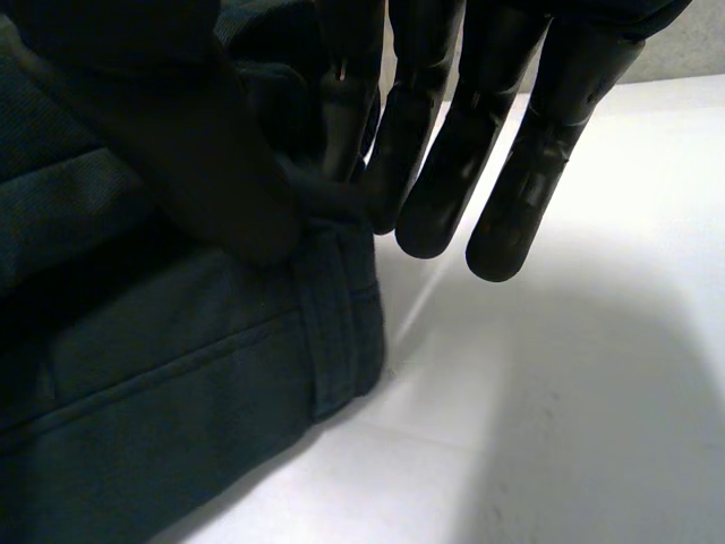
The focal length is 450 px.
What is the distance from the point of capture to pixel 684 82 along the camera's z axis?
463mm

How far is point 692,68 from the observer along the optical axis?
483mm

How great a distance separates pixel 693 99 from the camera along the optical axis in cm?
42.3

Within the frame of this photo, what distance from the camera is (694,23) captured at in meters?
0.463

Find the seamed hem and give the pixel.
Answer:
(333, 329)

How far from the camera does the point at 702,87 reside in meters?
0.442
